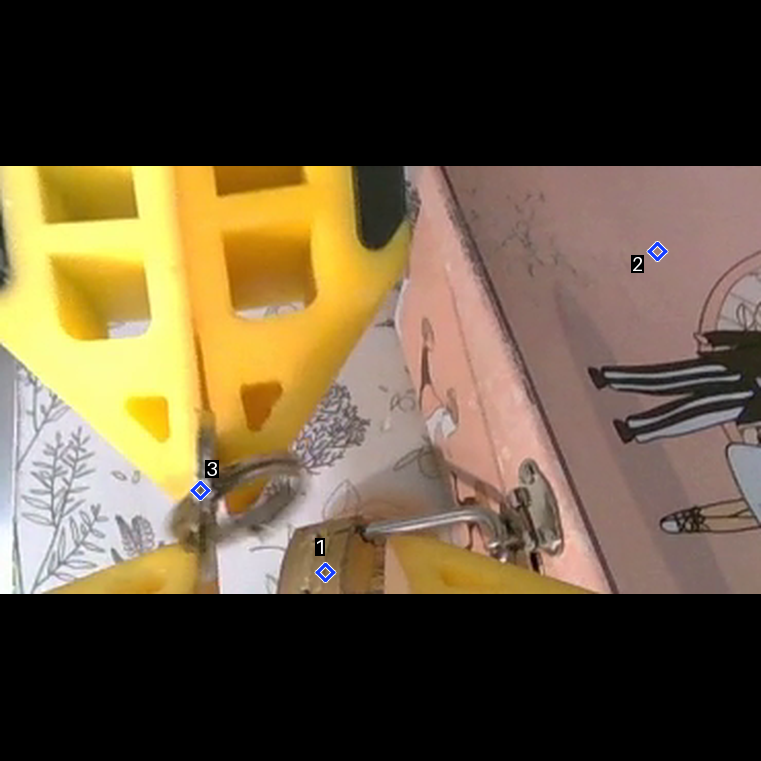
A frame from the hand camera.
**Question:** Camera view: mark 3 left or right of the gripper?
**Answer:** left

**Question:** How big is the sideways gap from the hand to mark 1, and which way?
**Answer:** 0.3 inches to the right

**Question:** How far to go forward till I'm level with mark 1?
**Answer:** 3.9 inches

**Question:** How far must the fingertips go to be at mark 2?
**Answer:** 6.7 inches

